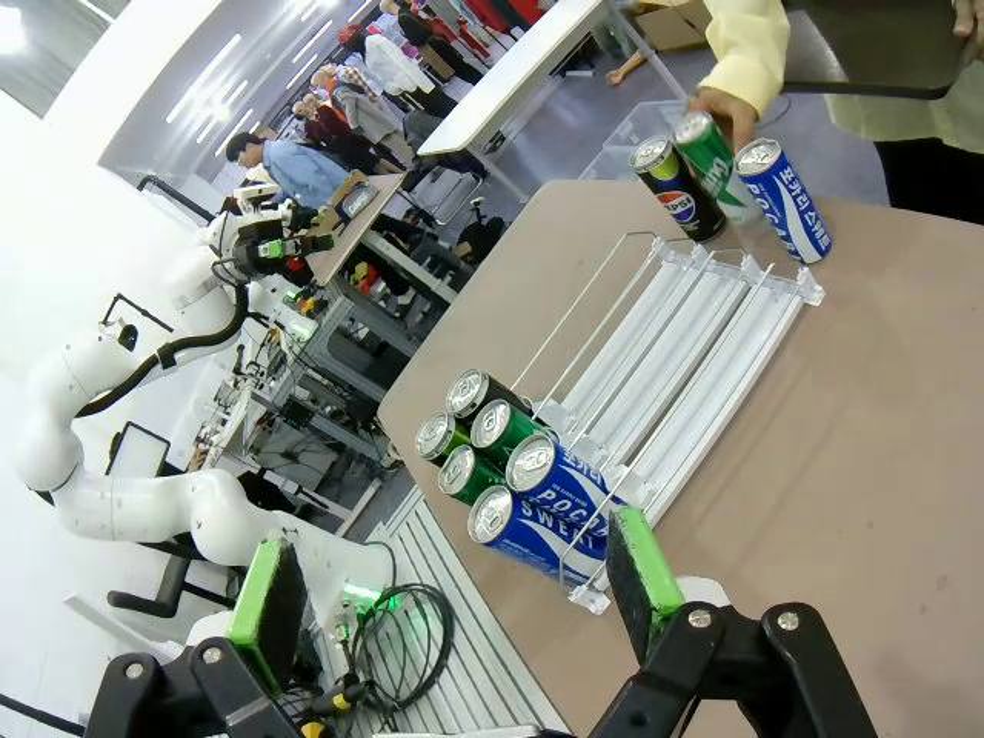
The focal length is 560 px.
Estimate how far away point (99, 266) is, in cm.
314.2
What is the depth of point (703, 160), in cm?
51.6
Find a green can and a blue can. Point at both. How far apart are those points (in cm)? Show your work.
Green can: pixel (466, 475), depth ≈ 50.8 cm
Blue can: pixel (508, 523), depth ≈ 43.6 cm
Difference in the image plane ≈ 4.5 cm
Depth difference = 50.8 − 43.6 = 7.2 cm
Distance = √(difference in the image plane² + depth difference²) = √(4.5² + 7.2²) = 8.5 cm
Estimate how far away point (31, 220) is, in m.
2.758
